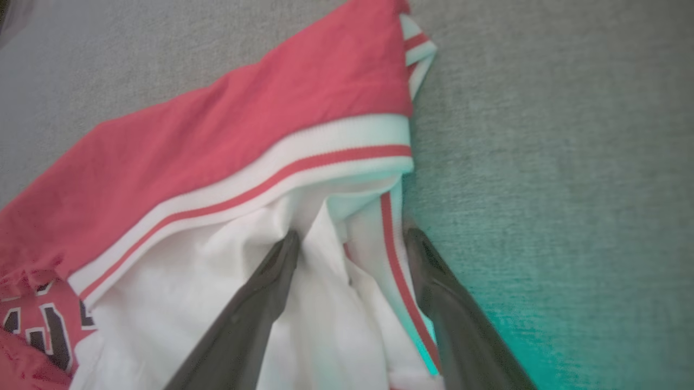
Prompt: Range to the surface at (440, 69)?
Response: Approx. 99 mm.

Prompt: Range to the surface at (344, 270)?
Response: Approx. 92 mm.

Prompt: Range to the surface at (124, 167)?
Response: Approx. 126 mm.

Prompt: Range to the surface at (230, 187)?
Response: Approx. 106 mm.

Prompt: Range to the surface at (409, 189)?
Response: Approx. 98 mm.

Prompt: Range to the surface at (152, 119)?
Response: Approx. 122 mm.

